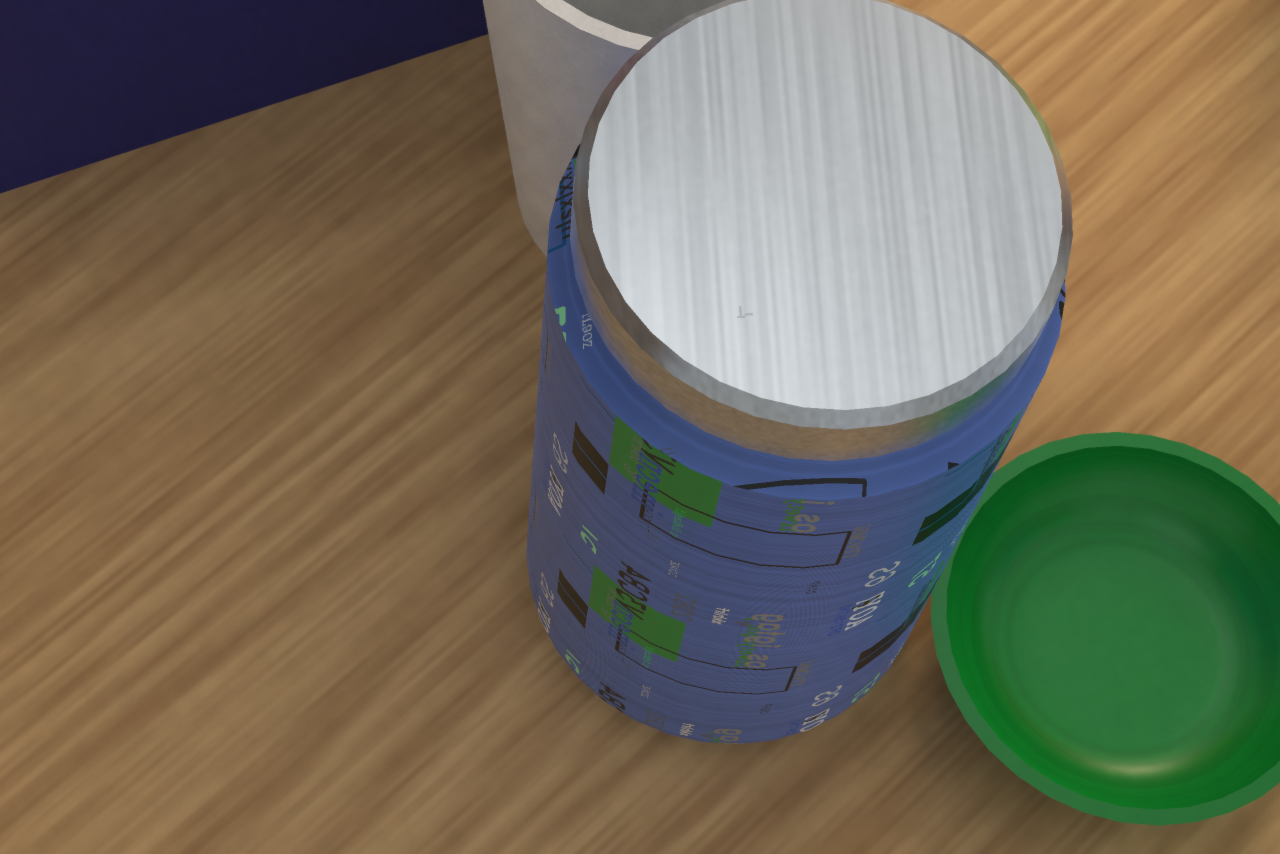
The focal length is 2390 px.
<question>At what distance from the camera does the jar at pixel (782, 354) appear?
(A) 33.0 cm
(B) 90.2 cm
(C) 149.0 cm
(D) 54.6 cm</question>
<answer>A</answer>
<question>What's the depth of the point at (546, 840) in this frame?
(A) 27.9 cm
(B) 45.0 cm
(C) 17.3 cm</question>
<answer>B</answer>
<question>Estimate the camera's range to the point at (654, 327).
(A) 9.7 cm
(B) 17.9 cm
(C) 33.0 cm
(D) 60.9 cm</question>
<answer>C</answer>
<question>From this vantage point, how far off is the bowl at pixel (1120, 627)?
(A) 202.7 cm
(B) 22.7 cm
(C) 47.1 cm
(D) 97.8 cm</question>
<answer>C</answer>
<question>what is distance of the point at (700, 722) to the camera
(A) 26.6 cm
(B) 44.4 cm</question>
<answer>B</answer>
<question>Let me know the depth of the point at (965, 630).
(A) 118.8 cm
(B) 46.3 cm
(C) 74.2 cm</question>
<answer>B</answer>
